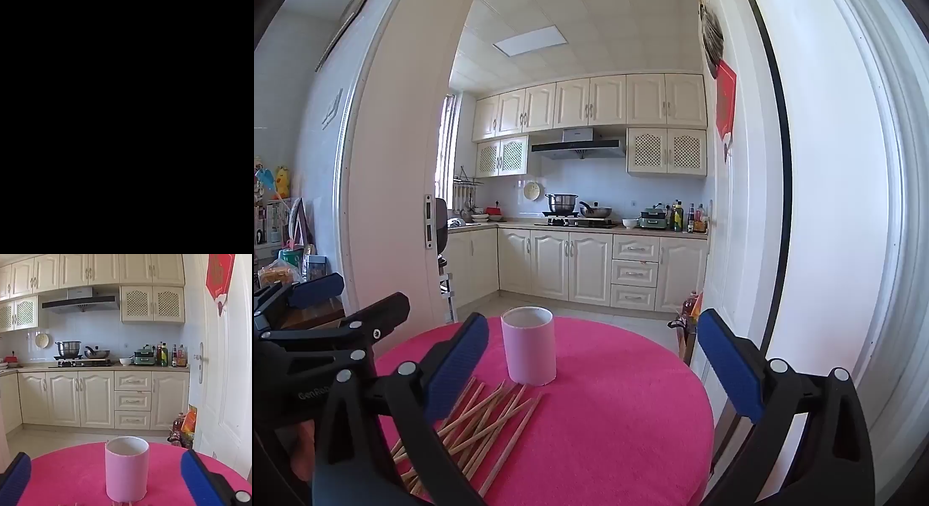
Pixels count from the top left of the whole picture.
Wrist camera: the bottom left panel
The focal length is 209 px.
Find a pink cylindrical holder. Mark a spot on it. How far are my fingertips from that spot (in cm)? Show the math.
Where the fingertips would meet: at (104, 452), depth ≈ 13.1 cm
Pink cylindrical holder: at (127, 469), depth ≈ 34.3 cm
Ahead = object depth - fingertip depth = 34.3 - 13.1 = 21.2 cm
Right of the fingertips ≈ 3.9 cm
Down from the fingertips ≈ 8.8 cm
Distance = sqrt(ahead^2 + right^2 + down^2) = sqrt(21.2^2 + 3.9^2 + 8.8^2) = 23.3 cm
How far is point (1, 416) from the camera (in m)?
0.579
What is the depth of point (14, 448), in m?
2.085
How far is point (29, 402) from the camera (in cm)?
255.0
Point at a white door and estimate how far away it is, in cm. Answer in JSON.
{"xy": [221, 374], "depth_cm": 84.1}
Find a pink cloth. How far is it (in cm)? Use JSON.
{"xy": [69, 476], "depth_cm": 45.3}
